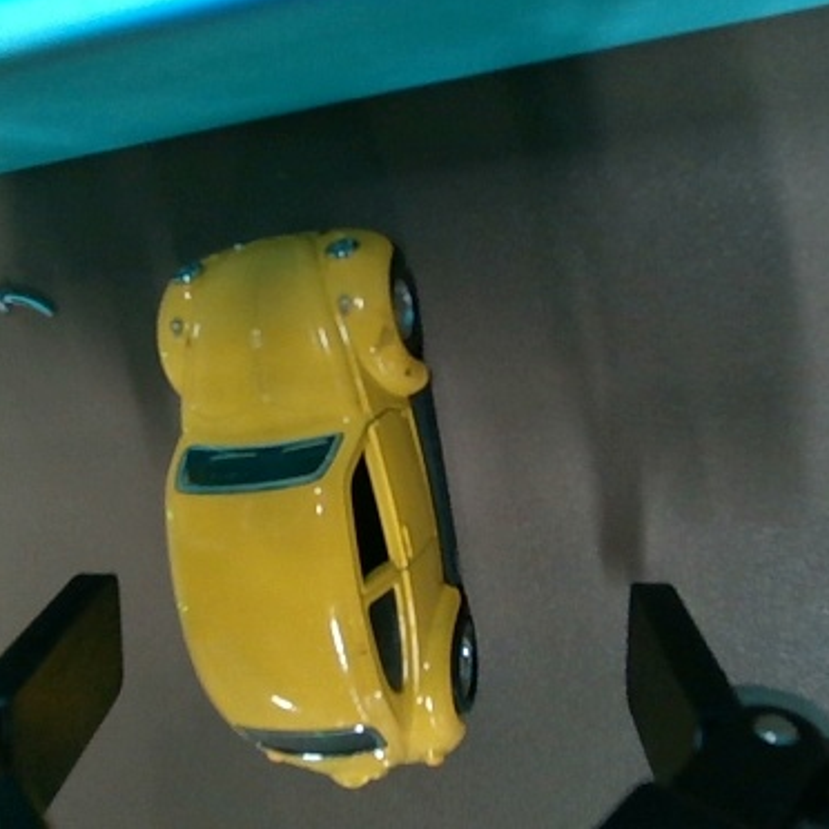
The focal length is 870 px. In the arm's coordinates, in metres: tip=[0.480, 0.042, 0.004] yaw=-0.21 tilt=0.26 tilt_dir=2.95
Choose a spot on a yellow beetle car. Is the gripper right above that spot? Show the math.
Yellow beetle car: at (322, 605)
Where the gripper would land: (376, 630)
Error right in the picture ≈ 0.000 m
Error up in the picture ≈ 0.016 m
Picture right, in the arm's axes = (cos(yaw), sin(yaw)) = (cos(-0.21), sin(-0.21)) = (0.978, -0.208)
Picture up, in the arm's axes = (-sin(yaw), cos(yaw)) = (0.208, 0.978)
Move = error right × picture right + error up × picture up = 0.000 × (0.978, -0.208) + 0.016 × (0.208, 0.978) = (0.003, 0.016) m
Target = tip + move = (0.480, 0.042) + (0.003, 0.016) = (0.483, 0.058) m
Length of the move = √(0.003² + 0.016²) = 0.016 m
Lined up (within 0.02 m)? 0.016 < 0.02, so yes
